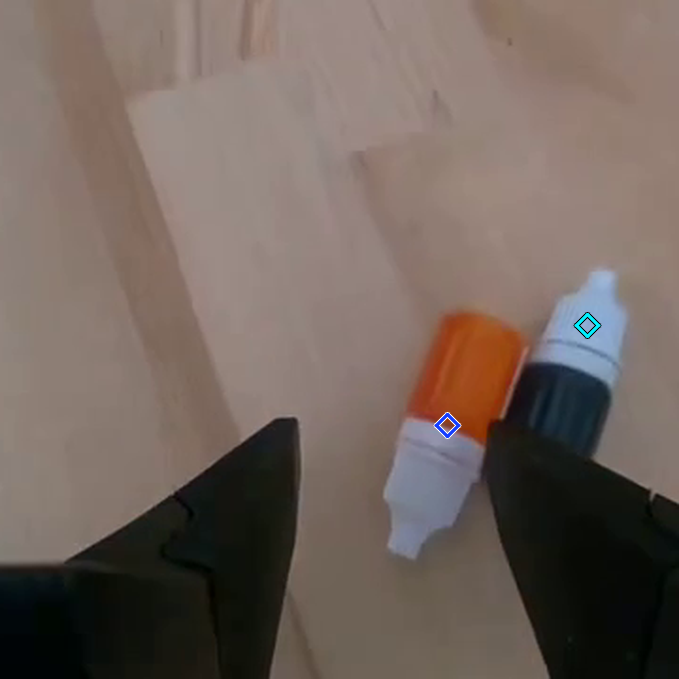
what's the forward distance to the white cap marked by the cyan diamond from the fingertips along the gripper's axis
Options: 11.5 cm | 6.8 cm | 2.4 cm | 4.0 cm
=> 2.4 cm
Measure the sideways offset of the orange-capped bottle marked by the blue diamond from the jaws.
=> 1.1 cm to the right
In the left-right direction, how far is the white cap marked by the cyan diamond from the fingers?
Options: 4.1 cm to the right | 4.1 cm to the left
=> 4.1 cm to the right
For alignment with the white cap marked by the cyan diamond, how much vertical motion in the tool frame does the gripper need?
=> 1.6 cm up
